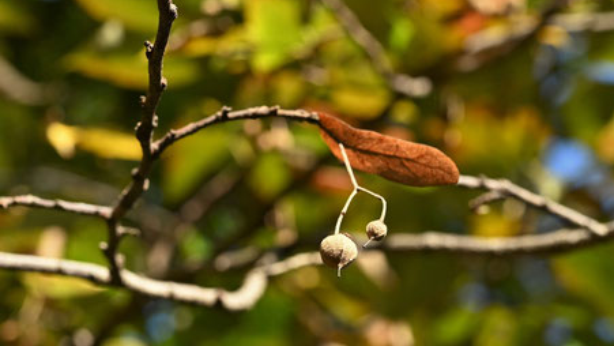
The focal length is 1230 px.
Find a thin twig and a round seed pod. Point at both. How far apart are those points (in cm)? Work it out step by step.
Thin twig: pixel (232, 117), depth ≈ 27.0 cm
Round seed pod: pixel (338, 251), depth ≈ 26.7 cm
Gap across the image ≈ 3.7 cm
Depth gap = 27.0 - 26.7 = 0.3 cm
Straight-line distance = √(gap across the image² + depth gap²) = √(3.7² + 0.3²) = 3.7 cm
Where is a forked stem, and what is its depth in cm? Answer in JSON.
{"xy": [356, 191], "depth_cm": 27.8}
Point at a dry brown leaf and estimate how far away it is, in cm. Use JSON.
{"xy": [388, 155], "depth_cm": 28.1}
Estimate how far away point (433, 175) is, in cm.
27.9
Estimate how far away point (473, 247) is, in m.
0.383
